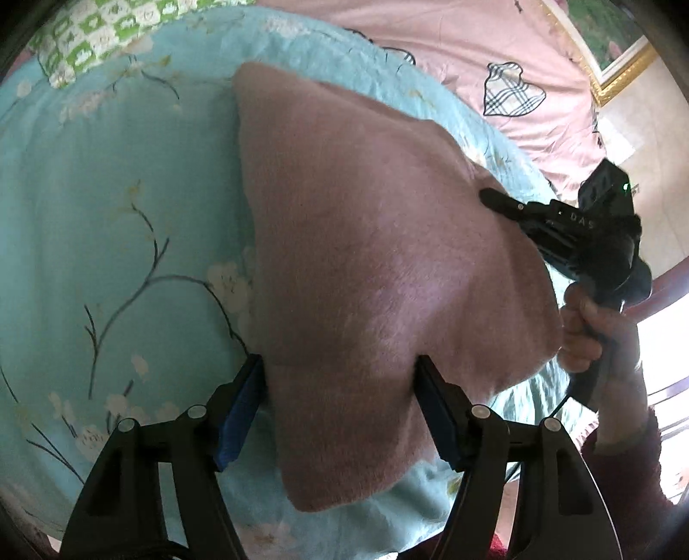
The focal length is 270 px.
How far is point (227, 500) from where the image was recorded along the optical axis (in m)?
0.09

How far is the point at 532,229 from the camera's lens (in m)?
0.18

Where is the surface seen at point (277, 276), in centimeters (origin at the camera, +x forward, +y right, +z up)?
(11.2, -2.7, 0.4)

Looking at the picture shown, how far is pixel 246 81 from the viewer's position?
17.0cm

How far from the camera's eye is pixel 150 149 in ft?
0.46

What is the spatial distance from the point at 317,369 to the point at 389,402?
34 millimetres

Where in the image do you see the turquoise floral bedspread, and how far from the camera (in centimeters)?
(121, 225), 11.6 centimeters

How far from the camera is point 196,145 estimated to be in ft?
0.52

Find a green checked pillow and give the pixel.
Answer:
[113, 29]

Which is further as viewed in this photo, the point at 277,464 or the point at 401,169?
the point at 401,169

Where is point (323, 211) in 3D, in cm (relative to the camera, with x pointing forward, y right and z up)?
(11.5, -0.8, 3.4)

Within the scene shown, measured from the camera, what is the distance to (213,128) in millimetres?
173

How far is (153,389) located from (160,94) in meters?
0.26

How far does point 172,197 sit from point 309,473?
0.17 m

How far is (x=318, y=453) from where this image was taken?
92 mm

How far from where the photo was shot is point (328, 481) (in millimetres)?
87

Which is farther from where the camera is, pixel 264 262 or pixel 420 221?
pixel 420 221

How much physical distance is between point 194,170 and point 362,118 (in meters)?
0.12

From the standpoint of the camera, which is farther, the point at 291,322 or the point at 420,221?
the point at 420,221

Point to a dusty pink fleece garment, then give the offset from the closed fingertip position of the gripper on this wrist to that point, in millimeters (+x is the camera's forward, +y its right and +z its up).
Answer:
(366,266), offset (-20, 11, 43)
